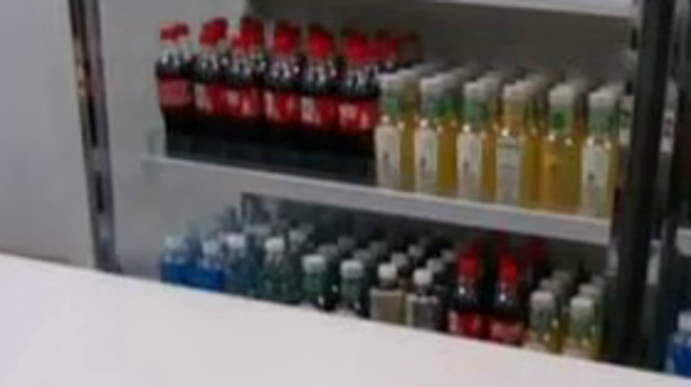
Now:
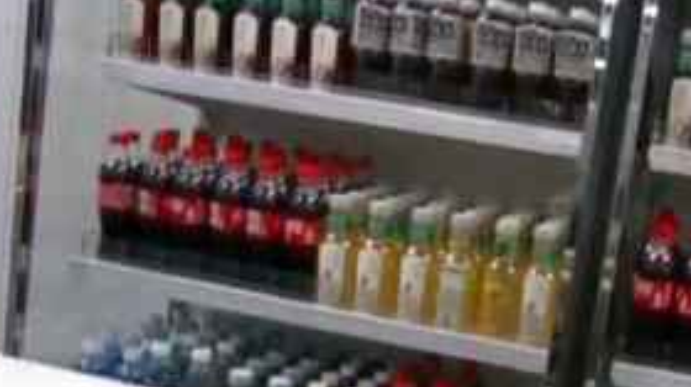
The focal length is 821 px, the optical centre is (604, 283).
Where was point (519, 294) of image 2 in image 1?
[578, 166]
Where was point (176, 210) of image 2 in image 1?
[232, 103]
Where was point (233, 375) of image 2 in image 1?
[306, 262]
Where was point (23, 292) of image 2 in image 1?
[101, 193]
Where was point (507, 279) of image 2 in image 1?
[564, 151]
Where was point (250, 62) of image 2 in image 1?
out of view
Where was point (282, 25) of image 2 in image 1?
out of view
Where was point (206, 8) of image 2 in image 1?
out of view
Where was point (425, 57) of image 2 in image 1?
out of view
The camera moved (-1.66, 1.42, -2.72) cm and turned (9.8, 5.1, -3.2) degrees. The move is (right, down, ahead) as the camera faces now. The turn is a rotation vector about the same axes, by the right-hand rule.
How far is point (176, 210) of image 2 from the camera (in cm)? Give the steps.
Match in image 1: (232, 103)
Lens distortion: small
Corrected for the turn = (232, 103) rotated by (-9.8, -5.1, 3.2) degrees = (158, 219)
Shift in x = 158 - 176 = -18 px
Pixels from centre = 158 - 604 = -446 px
Depth = (focal length · move right - pixels from centre · move ahead) / shift = (821 · (-1.66) - (-446) · (-2.72)) / (-18) = (-1362.86 - 1213.12) / (-18) = -2575.98 / (-18) = 143.1 cm
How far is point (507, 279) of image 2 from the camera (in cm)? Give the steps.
Match in image 1: (564, 151)
Lens distortion: small
Corrected for the turn = (564, 151) rotated by (-9.8, -5.1, 3.2) degrees = (495, 288)
Shift in x = 495 - 507 = -12 px
Pixels from centre = 495 - 604 = -109 px
Depth = (focal length · move right - pixels from centre · move ahead) / shift = (821 · (-1.66) - (-109) · (-2.72)) / (-12) = (-1362.86 - 296.48) / (-12) = -1659.34 / (-12) = 138.3 cm
